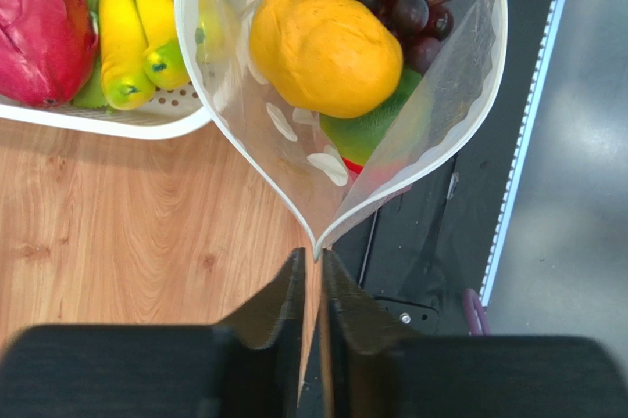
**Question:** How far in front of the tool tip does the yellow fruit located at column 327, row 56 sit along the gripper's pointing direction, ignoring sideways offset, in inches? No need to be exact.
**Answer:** 4

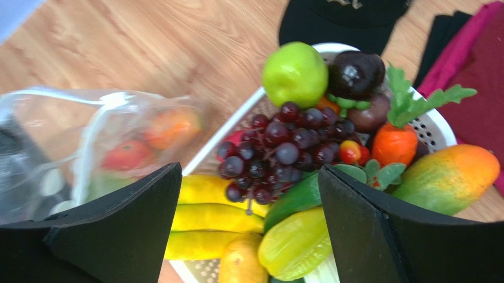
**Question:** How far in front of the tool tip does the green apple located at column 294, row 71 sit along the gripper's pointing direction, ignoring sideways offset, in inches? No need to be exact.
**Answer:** 5

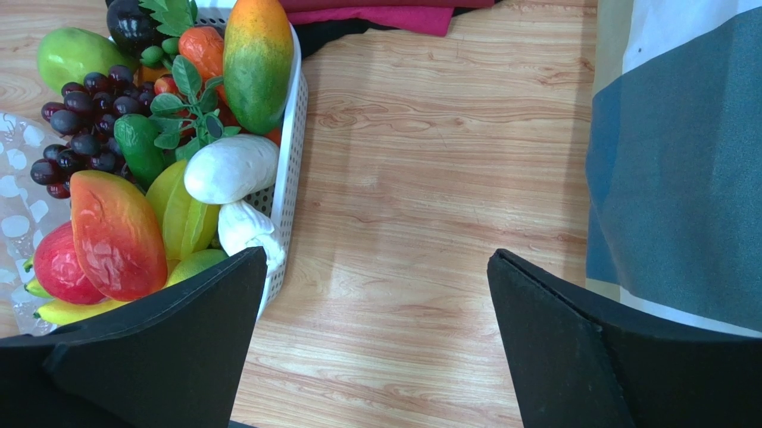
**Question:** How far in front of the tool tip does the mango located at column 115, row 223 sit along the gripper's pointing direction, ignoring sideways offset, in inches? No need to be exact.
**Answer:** 4

